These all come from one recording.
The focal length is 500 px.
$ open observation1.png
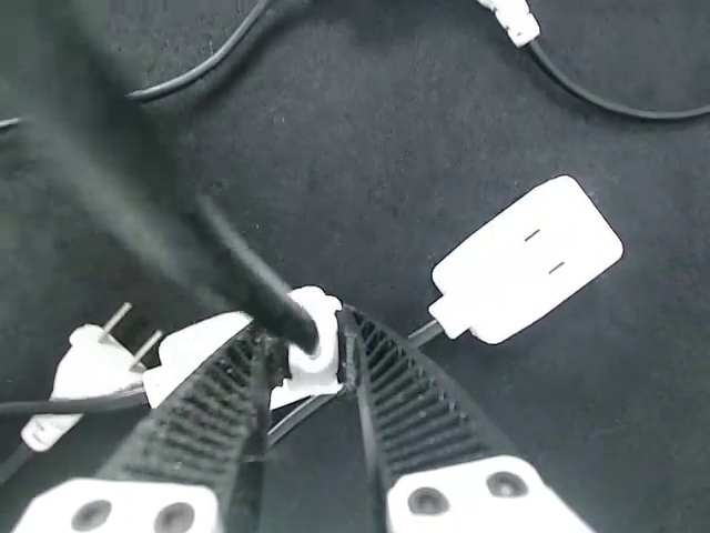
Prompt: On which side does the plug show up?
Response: right

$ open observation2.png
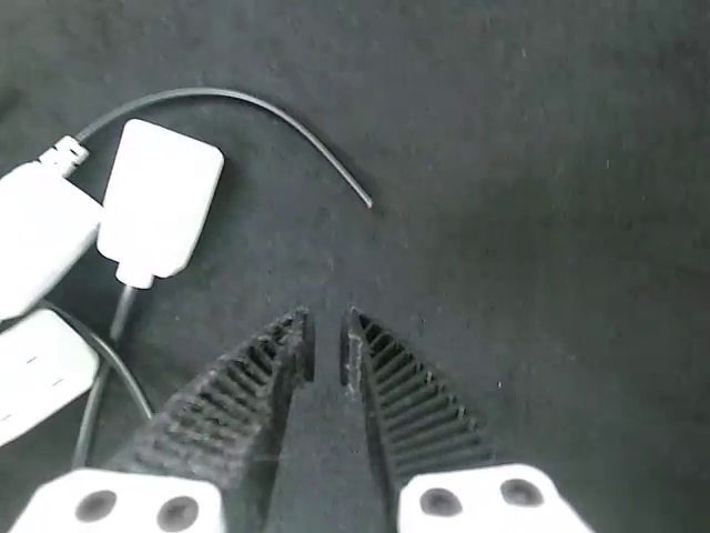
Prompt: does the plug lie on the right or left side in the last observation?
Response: left

